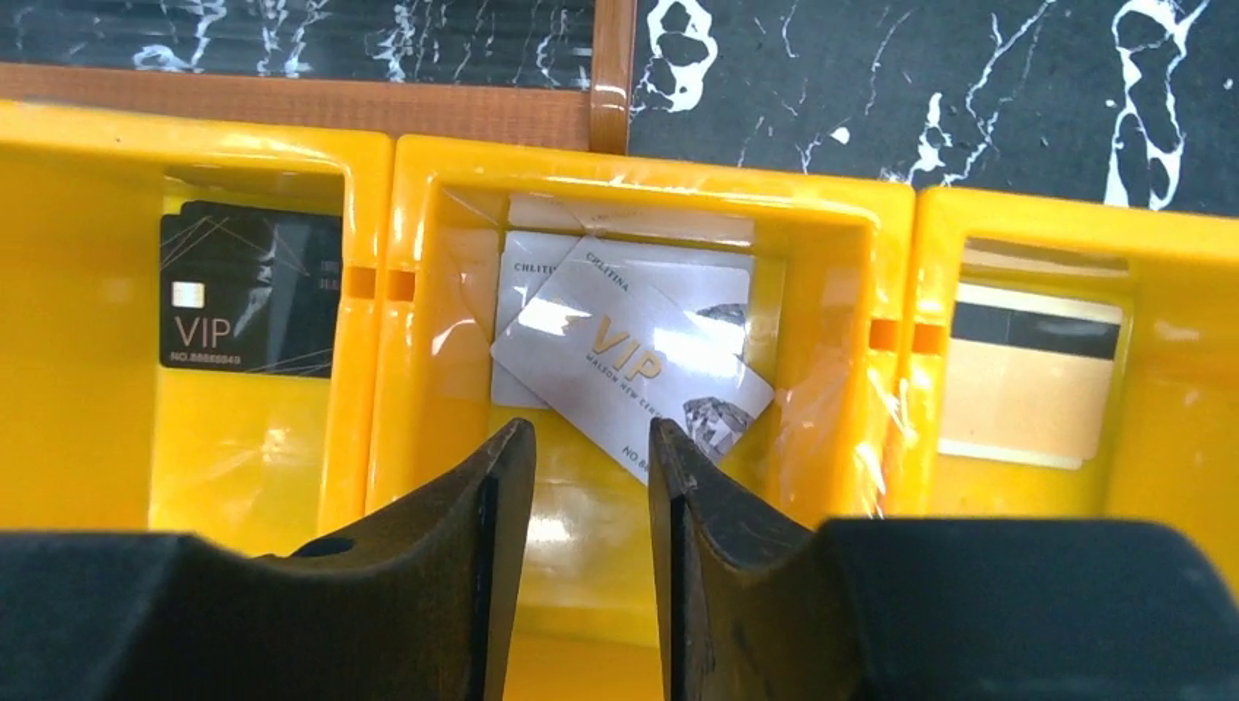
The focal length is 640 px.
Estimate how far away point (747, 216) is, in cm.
16.2
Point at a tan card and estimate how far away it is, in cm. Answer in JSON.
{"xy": [1023, 386], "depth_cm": 21.7}
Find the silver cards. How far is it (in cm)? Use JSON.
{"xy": [628, 367], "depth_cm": 22.0}
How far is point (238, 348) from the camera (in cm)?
22.1
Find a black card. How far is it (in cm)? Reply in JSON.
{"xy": [250, 310], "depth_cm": 21.9}
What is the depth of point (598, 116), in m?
0.182
